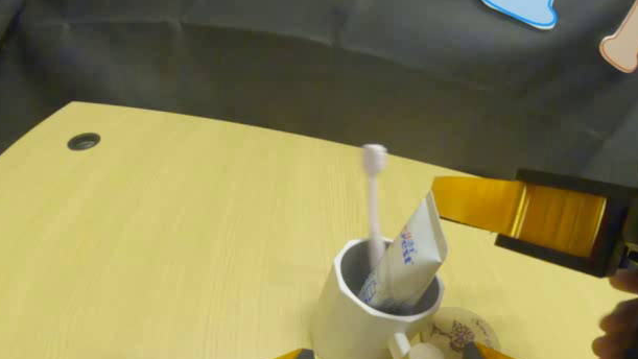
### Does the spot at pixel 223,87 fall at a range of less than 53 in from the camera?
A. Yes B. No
A

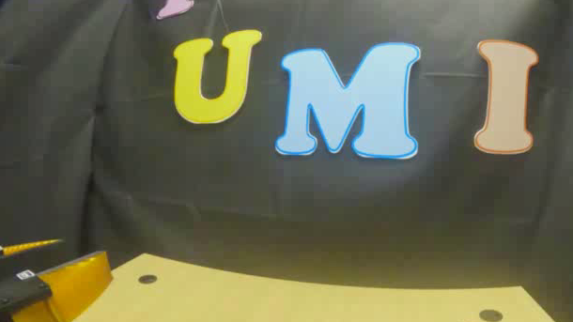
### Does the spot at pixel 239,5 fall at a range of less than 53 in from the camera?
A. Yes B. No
A

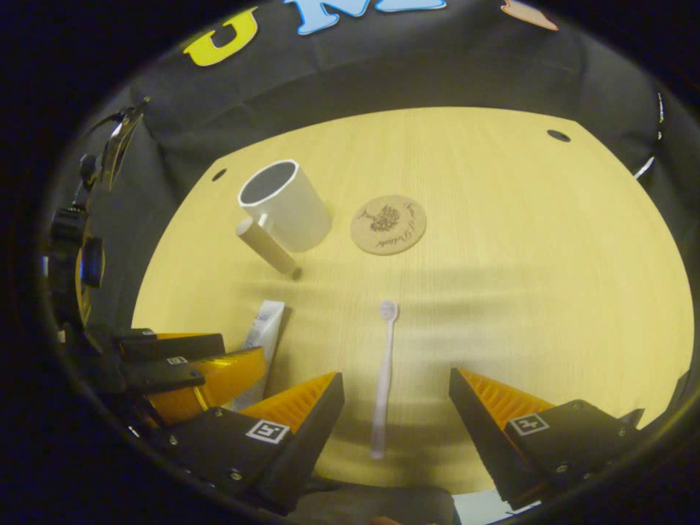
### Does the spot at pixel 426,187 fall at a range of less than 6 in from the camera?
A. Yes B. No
B

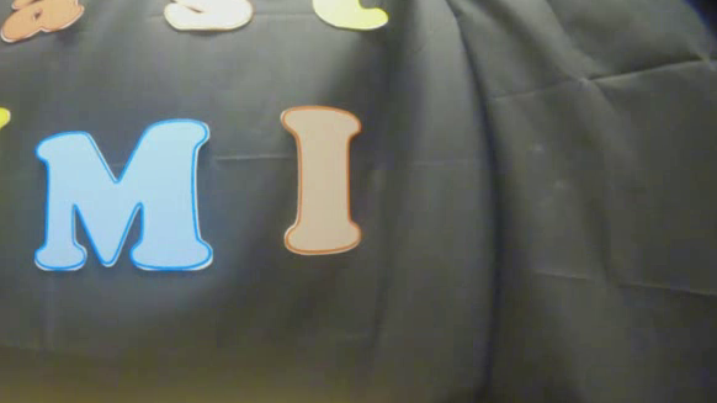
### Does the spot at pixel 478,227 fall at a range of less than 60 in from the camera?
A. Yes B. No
A

